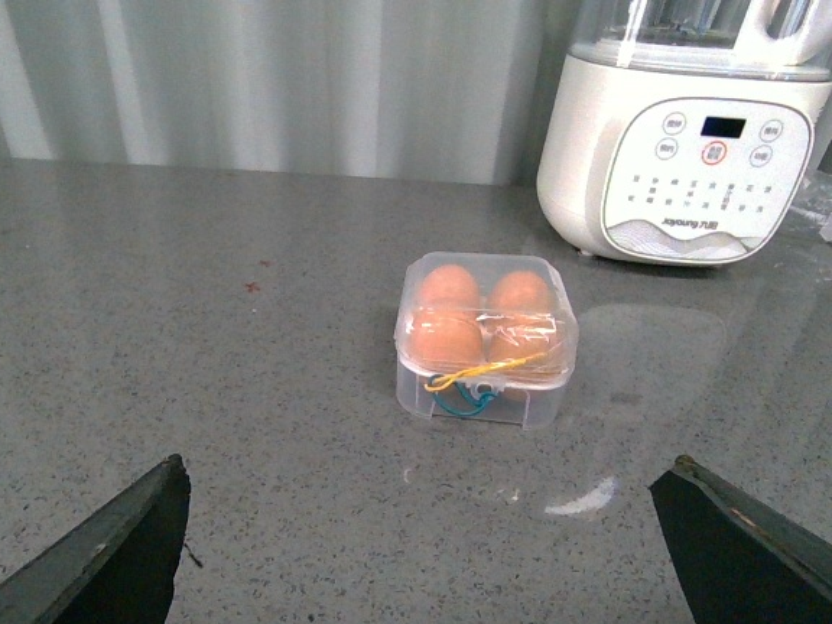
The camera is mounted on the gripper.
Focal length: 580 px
how far the egg at pixel (x=448, y=285) from gripper fingers
(in centimetres) Digits only. 26.4
In which direction and by how much should the end effector translate sideways to align with the box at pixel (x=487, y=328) (centimetres)? right by 5.5
